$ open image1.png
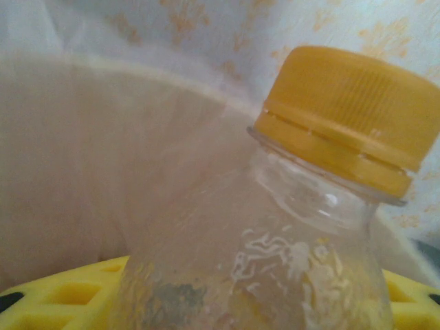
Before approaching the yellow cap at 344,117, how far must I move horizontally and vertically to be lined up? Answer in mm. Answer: Approximately 28 mm right and 55 mm up.
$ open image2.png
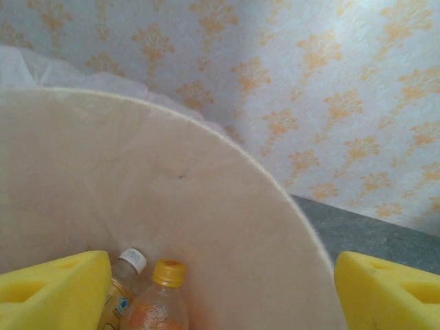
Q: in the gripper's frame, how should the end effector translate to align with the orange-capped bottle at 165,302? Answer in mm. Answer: Approximately 52 mm left and 147 mm down.
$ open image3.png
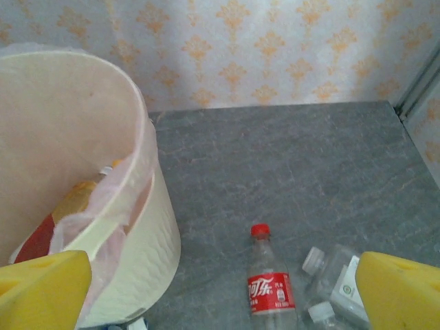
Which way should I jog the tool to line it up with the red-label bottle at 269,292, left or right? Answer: Hmm, right.
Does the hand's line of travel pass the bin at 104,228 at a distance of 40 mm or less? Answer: No
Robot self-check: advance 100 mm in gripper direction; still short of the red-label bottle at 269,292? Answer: Yes
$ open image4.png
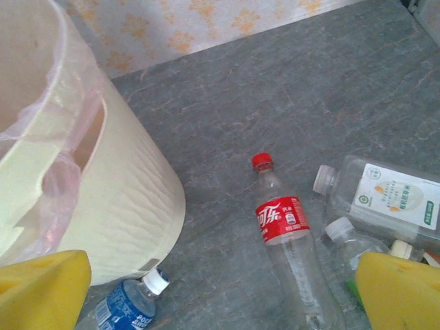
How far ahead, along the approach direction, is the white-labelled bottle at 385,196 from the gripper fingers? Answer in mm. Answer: About 209 mm.
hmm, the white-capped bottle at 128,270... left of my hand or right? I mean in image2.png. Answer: My answer: left.
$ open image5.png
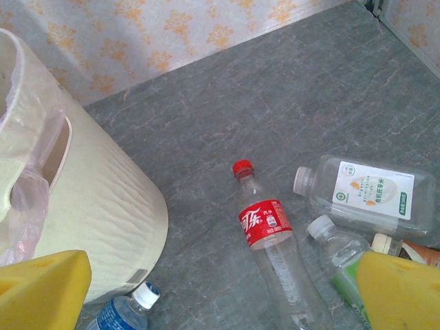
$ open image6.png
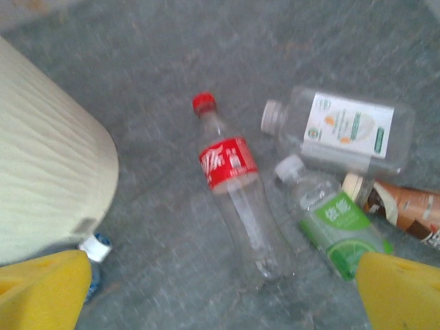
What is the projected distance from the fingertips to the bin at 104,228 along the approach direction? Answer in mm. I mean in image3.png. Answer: 80 mm along the approach axis.
